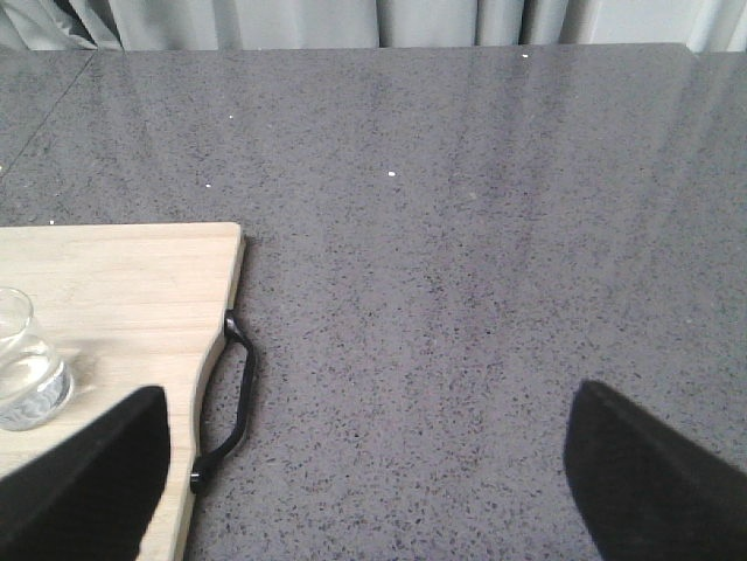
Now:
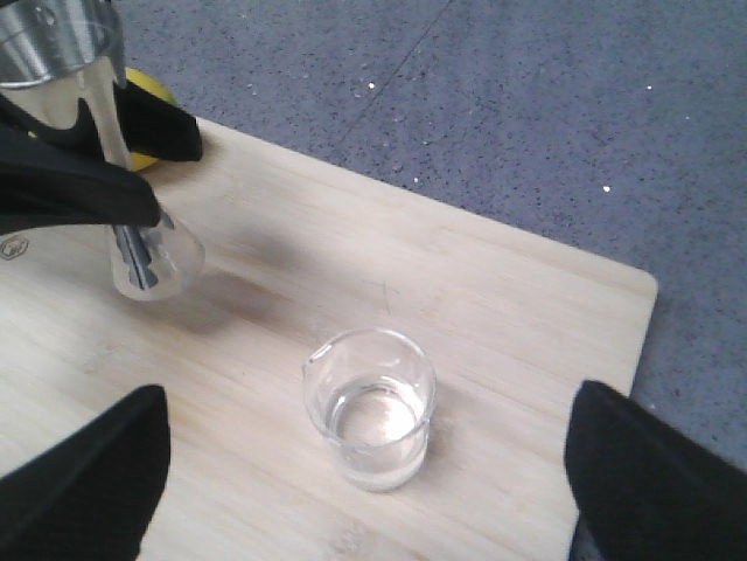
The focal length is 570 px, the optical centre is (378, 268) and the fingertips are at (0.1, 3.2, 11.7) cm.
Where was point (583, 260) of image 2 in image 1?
[184, 228]
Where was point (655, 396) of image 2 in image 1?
[257, 297]
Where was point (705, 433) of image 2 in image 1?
[292, 304]
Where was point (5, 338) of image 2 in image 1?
out of view
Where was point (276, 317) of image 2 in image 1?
out of view
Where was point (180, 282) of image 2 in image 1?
out of view
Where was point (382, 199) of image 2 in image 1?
[13, 238]
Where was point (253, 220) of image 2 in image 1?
out of view
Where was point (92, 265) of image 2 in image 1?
out of view
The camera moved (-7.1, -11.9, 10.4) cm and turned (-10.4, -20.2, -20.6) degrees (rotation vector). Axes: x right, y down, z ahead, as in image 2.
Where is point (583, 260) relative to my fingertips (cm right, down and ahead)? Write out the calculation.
Match in image 1: (184, 228)
Lens distortion: small
With the camera's turn undone = (184, 228) rotated by (10.4, 20.2, 20.6) degrees = (430, 97)
Parallax in y = 97 − 260 = -163 px
Pixels from centre = 97 − 268 = -171 px
Depth = (focal length × move down − pixels from centre × move ahead) ÷ parallax = (570 × (-11.9) − (-171) × 10.4) ÷ (-163) = (-6783 − (-1778.4)) ÷ (-163) = -5004.6 ÷ (-163) = 30.7 cm
Right of the camera = (x − centre x) × depth ÷ focal length = (583 − 378) × 30.7 ÷ 570 = 11.0 cm
Down from the camera = (y − centre y) × depth ÷ focal length = (260 − 268) × 30.7 ÷ 570 = -0.4 cm
Offset = (right, down, depth) − fingertips = (11.0, -0.4, 30.7) − (0.1, 3.2, 11.7) = (10.9, -3.6, 19.0) cm
Between the fingers? no
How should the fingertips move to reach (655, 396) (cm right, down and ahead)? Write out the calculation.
Match in image 1: (257, 297)
Lens distortion: small
With the camera's turn undone = (257, 297) rotated by (10.4, 20.2, 20.6) degrees = (473, 186)
Parallax in y = 186 − 396 = -210 px
Pixels from centre = 186 − 268 = -82 px
Depth = (focal length × move down − pixels from centre × move ahead) ÷ parallax = (570 × (-11.9) − (-82) × 10.4) ÷ (-210) = (-6783 − (-852.8)) ÷ (-210) = -5930.2 ÷ (-210) = 28.2 cm
Right of the camera = (x − centre x) × depth ÷ focal length = (655 − 378) × 28.2 ÷ 570 = 13.7 cm
Down from the camera = (y − centre y) × depth ÷ focal length = (396 − 268) × 28.2 ÷ 570 = 6.3 cm
Offset = (right, down, depth) − fingertips = (13.7, 6.3, 28.2) − (0.1, 3.2, 11.7) = (13.6, 3.1, 16.5) cm
Between the fingers? no
